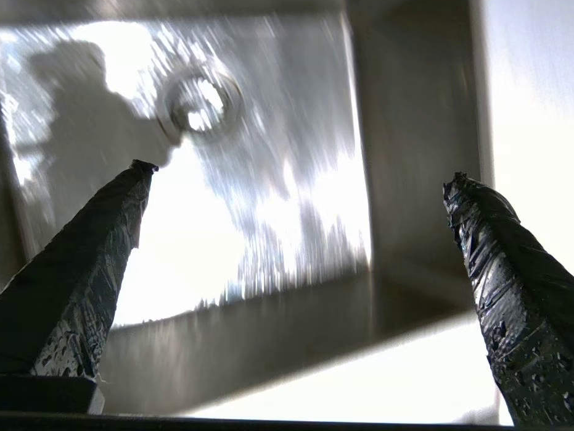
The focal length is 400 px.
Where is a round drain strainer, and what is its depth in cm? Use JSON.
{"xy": [200, 96], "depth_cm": 52.5}
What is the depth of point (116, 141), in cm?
49.8
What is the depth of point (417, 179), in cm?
50.4
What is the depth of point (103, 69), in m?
0.48
